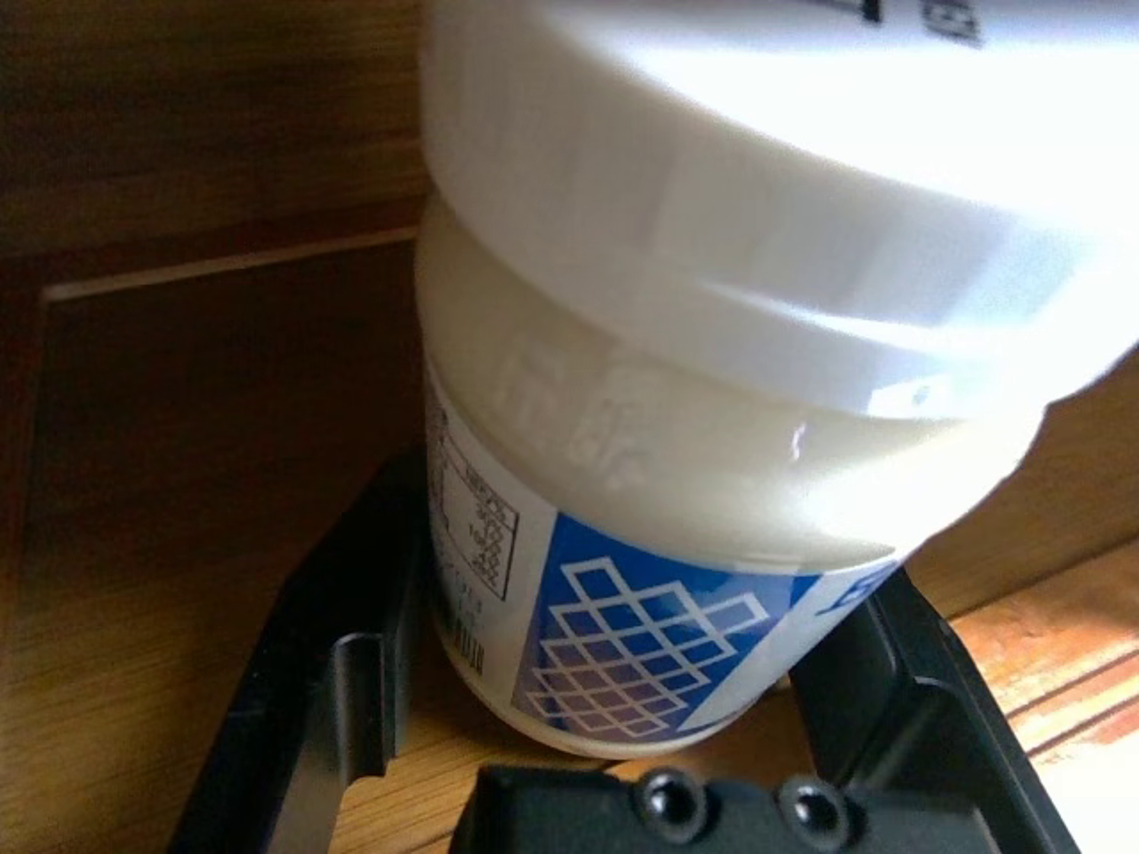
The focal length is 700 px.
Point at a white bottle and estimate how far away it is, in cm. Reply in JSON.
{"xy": [769, 271], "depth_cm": 4.4}
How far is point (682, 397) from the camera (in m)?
0.051
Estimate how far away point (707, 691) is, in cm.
7.4
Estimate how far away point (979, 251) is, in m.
0.042
